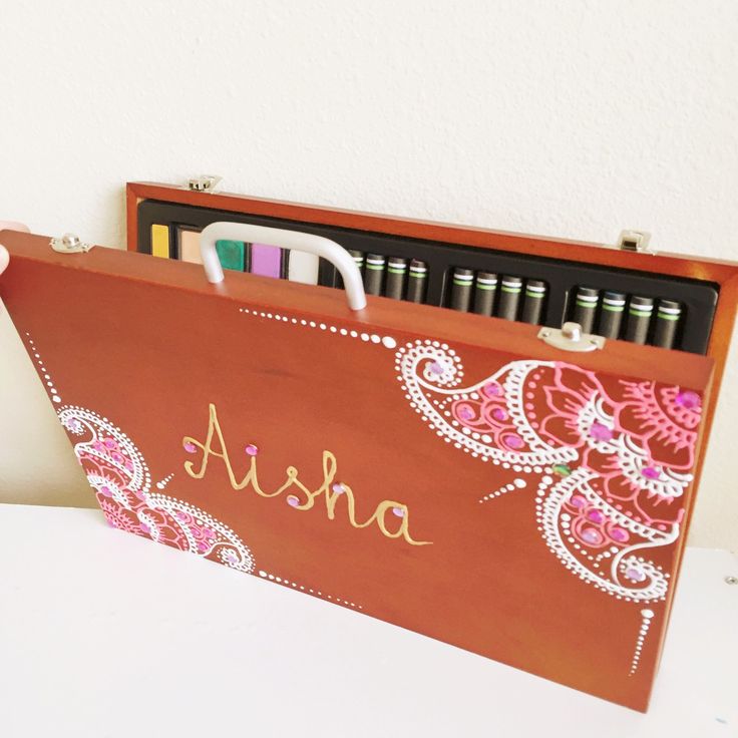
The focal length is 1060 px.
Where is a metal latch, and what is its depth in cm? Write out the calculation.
Position in the image: (571, 338)
Edge pixels: (538, 333), (604, 343)
Apparent span = sqrt((604 - 538)^2 + (343 - 333)^2) = 67 px
Real span: about 3.1 cm
Depth = focal length * real span / apparent span = 1060 * 3.1 / 67 = 49.0 cm
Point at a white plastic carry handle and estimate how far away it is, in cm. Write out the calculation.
Position in the image: (282, 243)
Edge pixels: (200, 235), (360, 273)
Apparent span = sqrt((360 - 200)^2 + (273 - 235)^2) = 164 px
Real span: about 8.2 cm
Depth = focal length * real span / apparent span = 1060 * 8.2 / 164 = 53.0 cm
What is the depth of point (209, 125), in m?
0.693
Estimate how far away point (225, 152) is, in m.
0.698
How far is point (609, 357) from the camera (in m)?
0.490
